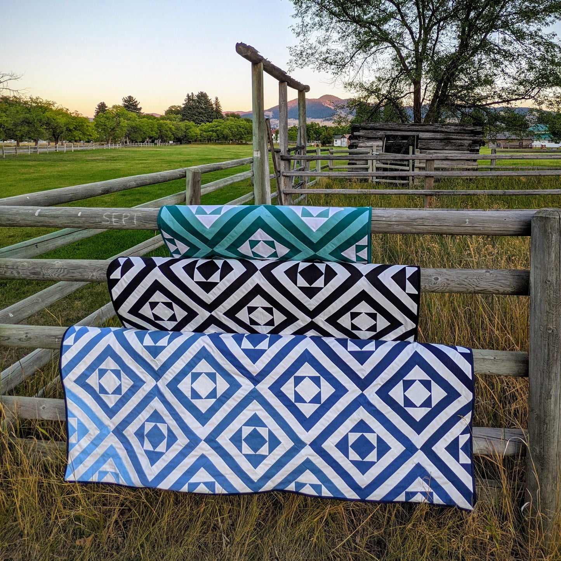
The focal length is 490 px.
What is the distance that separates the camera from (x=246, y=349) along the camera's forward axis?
6.15ft

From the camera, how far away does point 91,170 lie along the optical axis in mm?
29812

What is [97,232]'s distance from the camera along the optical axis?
13.6 feet

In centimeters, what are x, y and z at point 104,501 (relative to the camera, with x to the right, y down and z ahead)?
(-75, 95, 209)

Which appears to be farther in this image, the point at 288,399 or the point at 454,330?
the point at 454,330

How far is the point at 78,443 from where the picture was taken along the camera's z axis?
2045 millimetres

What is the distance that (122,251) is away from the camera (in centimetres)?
729

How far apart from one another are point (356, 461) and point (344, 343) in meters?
0.46

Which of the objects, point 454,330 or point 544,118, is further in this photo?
point 544,118

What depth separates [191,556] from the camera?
74.9 inches

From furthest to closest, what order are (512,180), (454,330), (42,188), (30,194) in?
1. (42,188)
2. (512,180)
3. (454,330)
4. (30,194)

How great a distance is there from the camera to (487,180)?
1333 centimetres

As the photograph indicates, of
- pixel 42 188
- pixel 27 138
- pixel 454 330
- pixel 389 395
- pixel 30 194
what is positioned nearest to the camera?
pixel 389 395

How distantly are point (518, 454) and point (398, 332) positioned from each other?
776 millimetres

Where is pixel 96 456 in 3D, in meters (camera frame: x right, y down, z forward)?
(-0.77, 0.73, 2.04)

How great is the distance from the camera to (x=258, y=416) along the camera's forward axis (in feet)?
6.28

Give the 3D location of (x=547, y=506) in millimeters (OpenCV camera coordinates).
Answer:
(1036, 877, 1898)

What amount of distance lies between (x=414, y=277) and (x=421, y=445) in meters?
0.64

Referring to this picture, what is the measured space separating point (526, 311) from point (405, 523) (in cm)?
162

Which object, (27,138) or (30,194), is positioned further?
(27,138)

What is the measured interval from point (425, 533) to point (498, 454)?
0.44m

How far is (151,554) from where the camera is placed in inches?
75.4

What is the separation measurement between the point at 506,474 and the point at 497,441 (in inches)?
6.4
